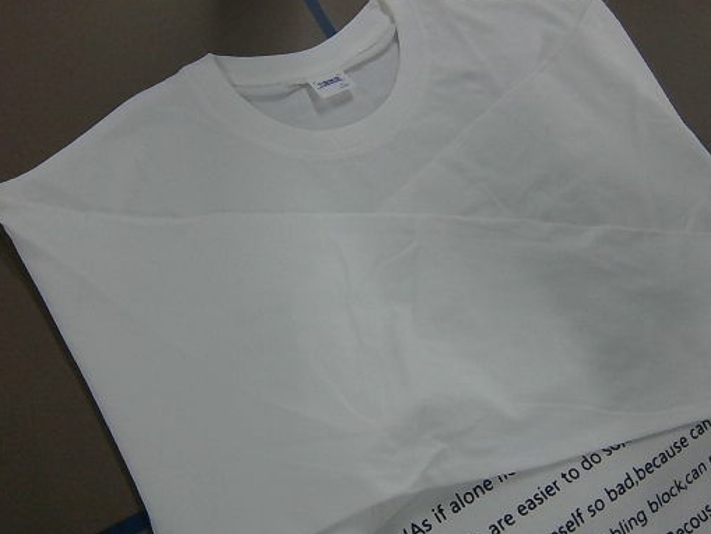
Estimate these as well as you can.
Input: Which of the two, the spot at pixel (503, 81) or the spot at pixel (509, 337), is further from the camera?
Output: The spot at pixel (503, 81) is farther.
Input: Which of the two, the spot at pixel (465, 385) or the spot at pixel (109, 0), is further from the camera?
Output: The spot at pixel (109, 0) is farther.
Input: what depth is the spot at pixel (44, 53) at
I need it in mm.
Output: Depth: 462 millimeters.
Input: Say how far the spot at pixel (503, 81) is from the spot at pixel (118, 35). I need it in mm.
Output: 297 millimeters
